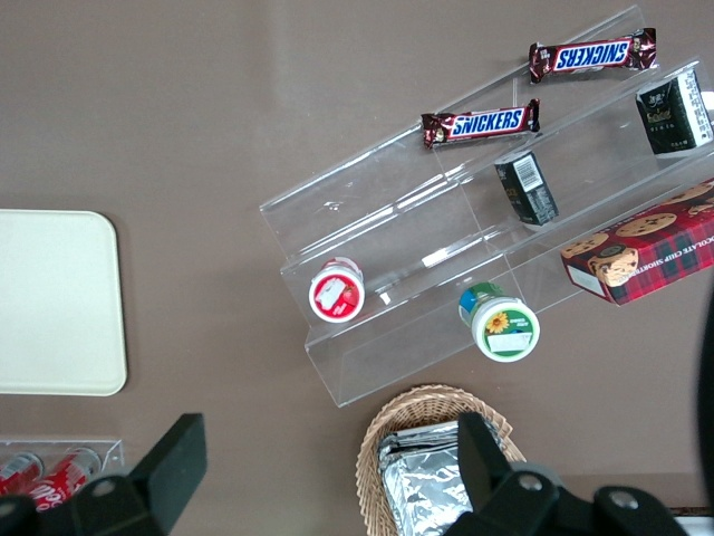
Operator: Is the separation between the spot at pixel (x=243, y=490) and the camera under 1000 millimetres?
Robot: yes
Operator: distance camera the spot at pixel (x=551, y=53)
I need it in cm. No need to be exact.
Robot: around 50 centimetres
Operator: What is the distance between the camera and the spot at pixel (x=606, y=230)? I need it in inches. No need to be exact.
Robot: around 16 inches
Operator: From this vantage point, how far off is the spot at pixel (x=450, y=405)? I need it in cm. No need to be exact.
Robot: around 60 centimetres
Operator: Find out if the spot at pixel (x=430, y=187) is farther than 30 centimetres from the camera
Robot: yes
